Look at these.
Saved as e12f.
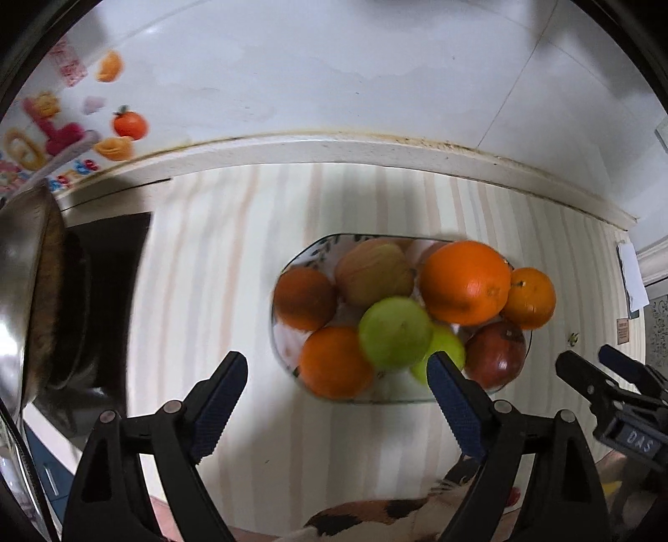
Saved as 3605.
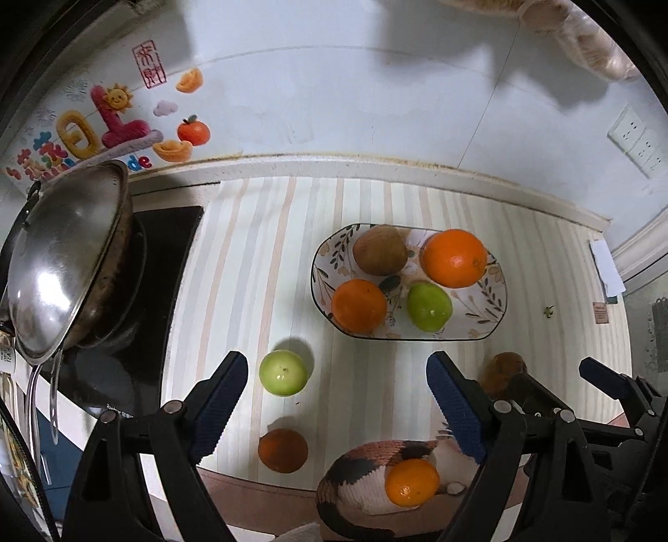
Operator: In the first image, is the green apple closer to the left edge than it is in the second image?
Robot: No.
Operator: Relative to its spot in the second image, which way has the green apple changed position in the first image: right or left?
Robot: Right.
